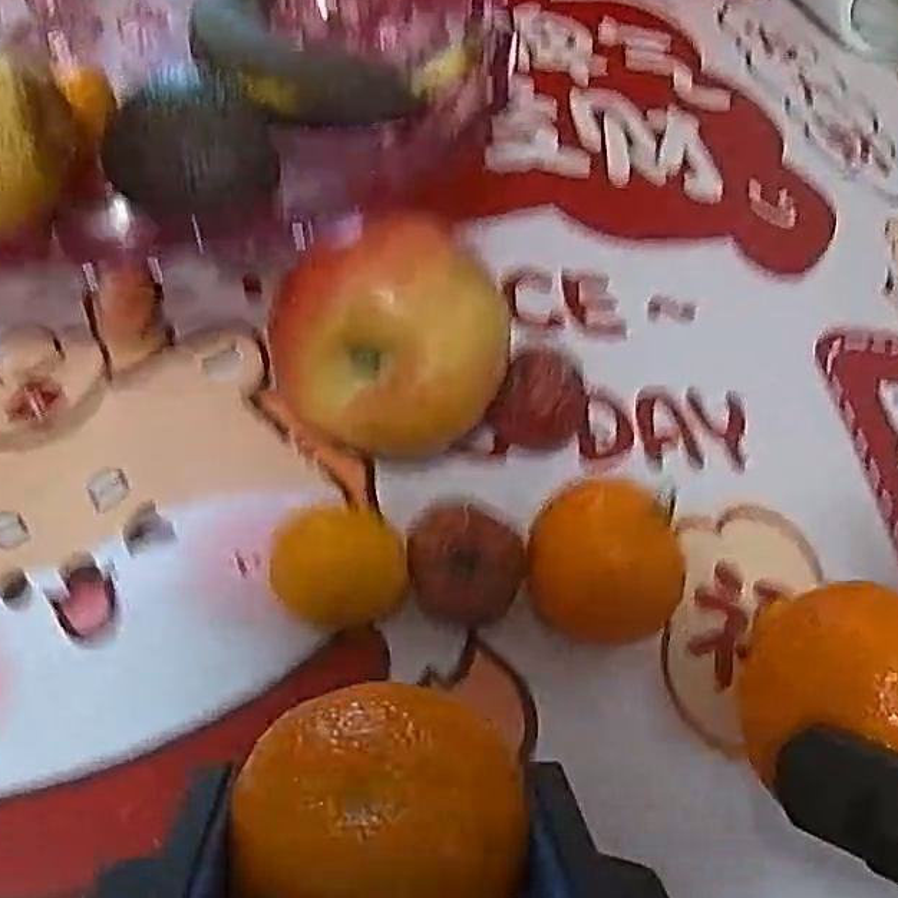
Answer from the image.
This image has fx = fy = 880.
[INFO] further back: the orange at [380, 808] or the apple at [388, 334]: the apple
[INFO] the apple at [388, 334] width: 6.5 cm
